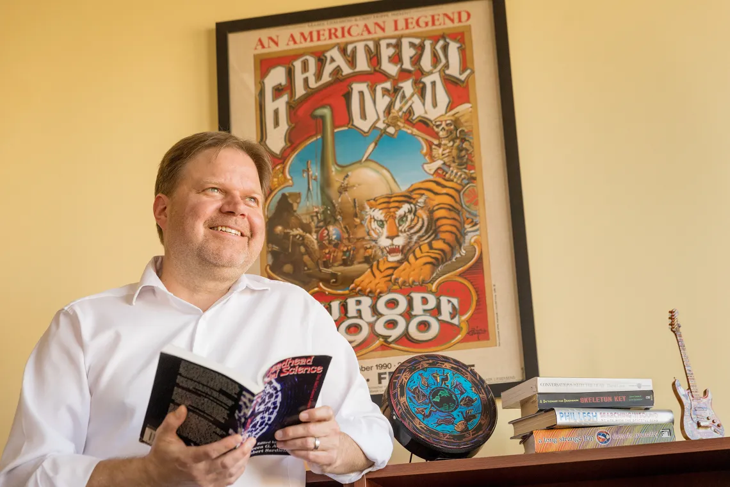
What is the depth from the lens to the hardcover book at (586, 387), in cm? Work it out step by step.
Edge pixels: (501, 398), (651, 379)
Physical size across the line of sight ≈ 34.4 cm
Apparent size = √((651 − 501)² + (398 − 379)²) = 151 px
Focal length ≈ 730 px
Distance from the camera = focal length × physical size / apparent size = 730 × 34.4 / 151 = 166.3 cm
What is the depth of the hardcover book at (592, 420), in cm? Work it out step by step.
Edge pixels: (512, 426), (672, 410)
Physical size across the line of sight ≈ 35.6 cm
Apparent size = √((672 − 512)² + (426 − 410)²) = 161 px
Distance from the camera = focal length × physical size / apparent size = 730 × 35.6 / 161 = 161.4 cm
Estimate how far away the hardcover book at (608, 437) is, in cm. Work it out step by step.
Edge pixels: (521, 442), (673, 429)
Physical size across the line of sight ≈ 33.6 cm
Apparent size = √((673 − 521)² + (442 − 429)²) = 153 px
Distance from the camera = focal length × physical size / apparent size = 730 × 33.6 / 153 = 160.3 cm
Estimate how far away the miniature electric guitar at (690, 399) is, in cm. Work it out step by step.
Edge pixels: (670, 310), (716, 437)
Physical size across the line of sight ≈ 31.3 cm
Apparent size = √((716 − 670)² + (437 − 310)²) = 135 px
Distance from the camera = focal length × physical size / apparent size = 730 × 31.3 / 135 = 169.3 cm
